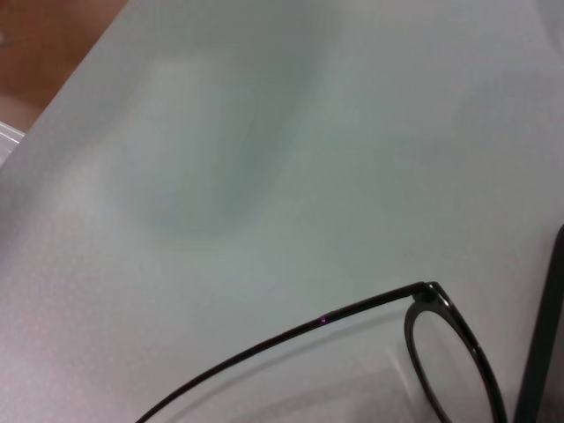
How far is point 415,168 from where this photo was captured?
0.278m

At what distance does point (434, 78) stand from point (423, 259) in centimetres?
10.5

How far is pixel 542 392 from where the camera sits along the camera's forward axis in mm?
242

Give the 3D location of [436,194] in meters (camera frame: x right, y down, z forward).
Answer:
(0.077, -0.010, 0.276)

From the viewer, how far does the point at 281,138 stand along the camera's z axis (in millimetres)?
268

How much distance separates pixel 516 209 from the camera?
283 millimetres

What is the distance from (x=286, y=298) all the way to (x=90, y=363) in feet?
0.283

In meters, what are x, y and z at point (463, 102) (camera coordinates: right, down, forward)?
(0.097, -0.061, 0.298)

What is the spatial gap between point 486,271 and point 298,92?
0.132 meters

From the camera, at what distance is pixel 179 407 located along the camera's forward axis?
21.9 centimetres

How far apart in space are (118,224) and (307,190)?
90 millimetres

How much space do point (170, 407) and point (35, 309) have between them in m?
0.068

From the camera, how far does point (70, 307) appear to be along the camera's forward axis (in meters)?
0.224

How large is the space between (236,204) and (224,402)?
88 mm

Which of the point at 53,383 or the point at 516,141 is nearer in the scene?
the point at 53,383

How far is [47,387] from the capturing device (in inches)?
8.38

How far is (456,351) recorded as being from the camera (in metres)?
0.251

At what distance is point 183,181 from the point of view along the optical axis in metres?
0.251

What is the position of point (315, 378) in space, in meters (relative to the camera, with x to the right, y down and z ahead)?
(0.012, 0.072, 0.234)
